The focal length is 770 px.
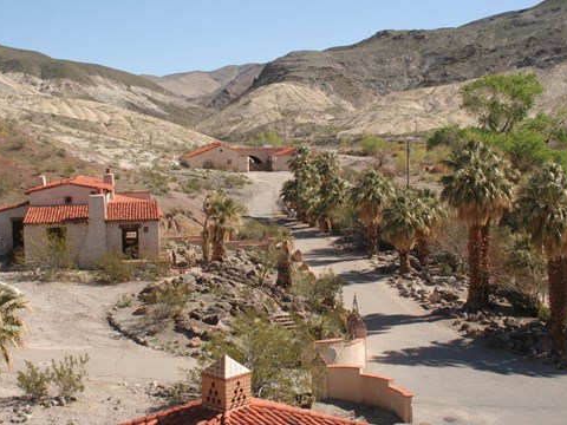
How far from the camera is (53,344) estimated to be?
2381 centimetres

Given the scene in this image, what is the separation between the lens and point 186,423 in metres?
13.2

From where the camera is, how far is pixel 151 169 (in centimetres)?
6916

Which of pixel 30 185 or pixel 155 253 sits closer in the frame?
pixel 155 253

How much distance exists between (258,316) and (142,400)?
295 inches

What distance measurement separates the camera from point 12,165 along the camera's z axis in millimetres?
52173

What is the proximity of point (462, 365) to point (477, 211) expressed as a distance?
750 cm

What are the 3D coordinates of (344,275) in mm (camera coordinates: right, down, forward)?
(3212, 3338, 40745)

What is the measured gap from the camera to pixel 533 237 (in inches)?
1105

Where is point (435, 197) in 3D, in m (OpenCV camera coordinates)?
(8.32, -0.81, 42.32)

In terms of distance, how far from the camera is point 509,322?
3124cm

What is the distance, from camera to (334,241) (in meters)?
51.5

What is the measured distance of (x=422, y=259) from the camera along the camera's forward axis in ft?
139

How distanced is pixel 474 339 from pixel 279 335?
1214cm

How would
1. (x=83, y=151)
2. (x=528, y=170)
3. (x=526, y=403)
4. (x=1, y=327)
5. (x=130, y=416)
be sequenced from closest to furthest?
(x=1, y=327) < (x=130, y=416) < (x=526, y=403) < (x=528, y=170) < (x=83, y=151)

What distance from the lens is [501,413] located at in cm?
2178

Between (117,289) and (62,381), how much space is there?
12789 millimetres

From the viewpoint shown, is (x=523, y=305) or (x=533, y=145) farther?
(x=533, y=145)

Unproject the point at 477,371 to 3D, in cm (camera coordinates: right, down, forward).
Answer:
(654, 535, 2600)

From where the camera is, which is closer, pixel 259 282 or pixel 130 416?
pixel 130 416

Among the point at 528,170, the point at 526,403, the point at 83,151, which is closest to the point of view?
the point at 526,403

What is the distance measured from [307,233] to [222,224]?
19389mm

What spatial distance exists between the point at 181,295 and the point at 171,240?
52.8 ft
